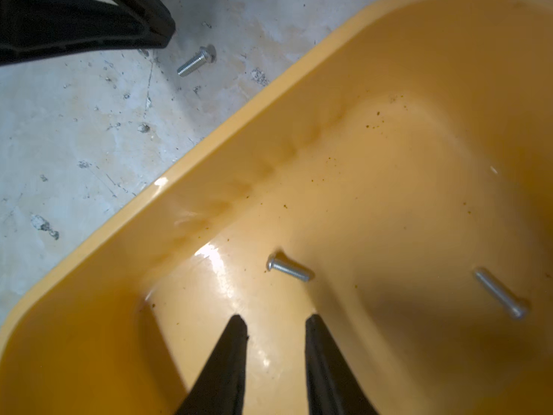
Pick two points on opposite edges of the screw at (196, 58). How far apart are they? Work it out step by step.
Physical size ≈ 2.5 cm
Edges: (178, 68), (214, 50)
Apparent size = √((214 - 178)² + (68 - 50)²) = 40 px
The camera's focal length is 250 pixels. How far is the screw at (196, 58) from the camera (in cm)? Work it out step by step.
Depth = focal length × physical size / apparent size = 250 × 2.5 / 40 = 15.6 cm
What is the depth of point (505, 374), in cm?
11.7
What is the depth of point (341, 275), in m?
0.134
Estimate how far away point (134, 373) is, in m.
0.149
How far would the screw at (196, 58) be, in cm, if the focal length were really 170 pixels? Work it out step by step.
Depth = focal length × physical size / apparent size = 170 × 2.5 / 40 = 10.6 cm
